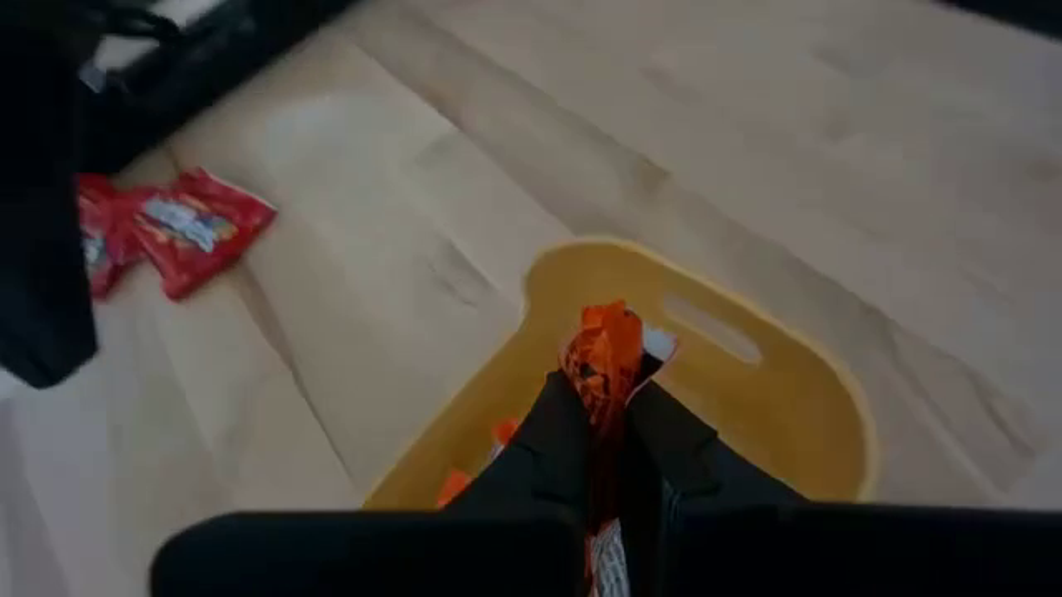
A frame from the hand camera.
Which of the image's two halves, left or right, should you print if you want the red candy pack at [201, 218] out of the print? Right.
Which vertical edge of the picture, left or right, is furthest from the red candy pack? Right.
